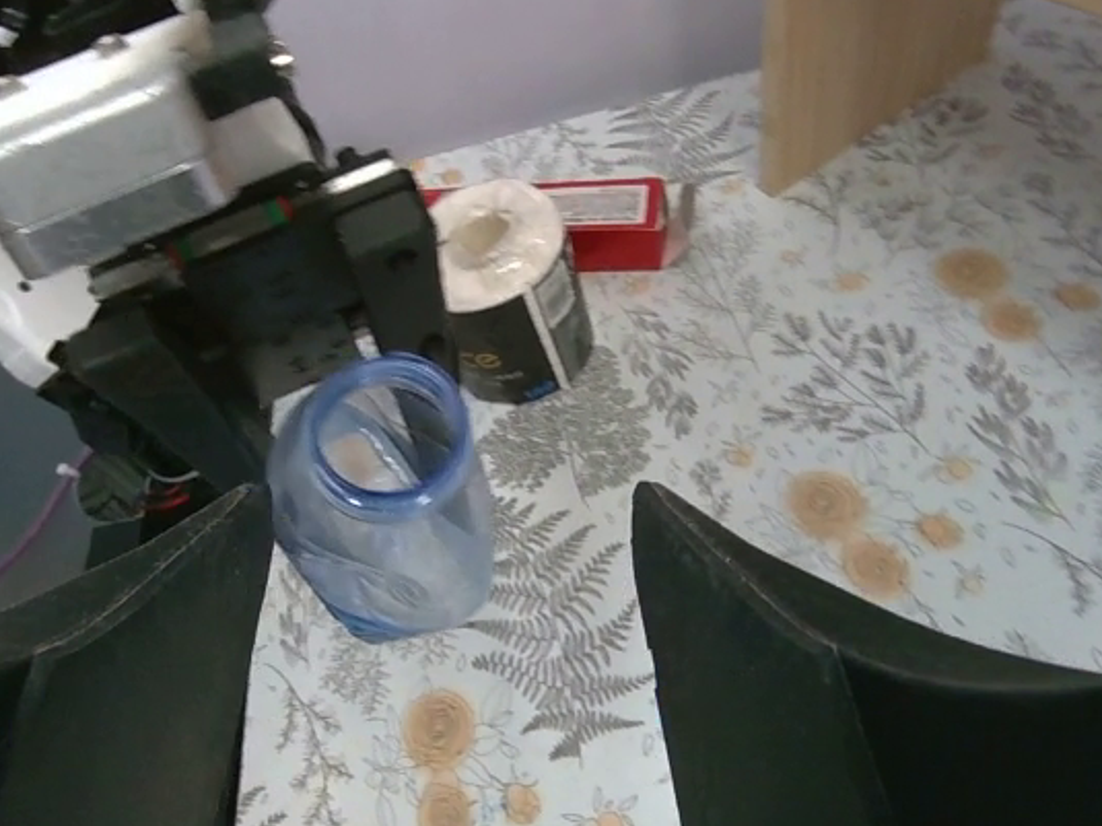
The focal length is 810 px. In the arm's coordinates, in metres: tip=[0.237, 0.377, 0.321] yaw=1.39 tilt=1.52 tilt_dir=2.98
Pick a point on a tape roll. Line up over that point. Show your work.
Tape roll: pixel (509, 297)
Spot straight below the gripper: (455, 510)
Gap right in the image ≈ -0.024 m (measured parallel to the ground, though from here the point appears right of the landing spot)
Gap up in the image ≈ 0.236 m
Image right, in the arm's axes = (cos(yaw), sin(yaw)) = (cos(1.39), sin(1.39)) = (0.180, 0.984)
Image up, in the arm's axes = (-sin(yaw), cos(yaw)) = (-0.984, 0.180)
Move = gap right × image right + gap up × image up = -0.024 × (0.180, 0.984) + 0.236 × (-0.984, 0.180) = (-0.237, 0.019) m
Target = tip + move = (0.237, 0.377) + (-0.237, 0.019) = (0.000, 0.396) m
Distance to move = √((-0.237)² + 0.019²) = 0.238 m
Lined up already (within 0.02 m)? 0.238 ≥ 0.02, so no
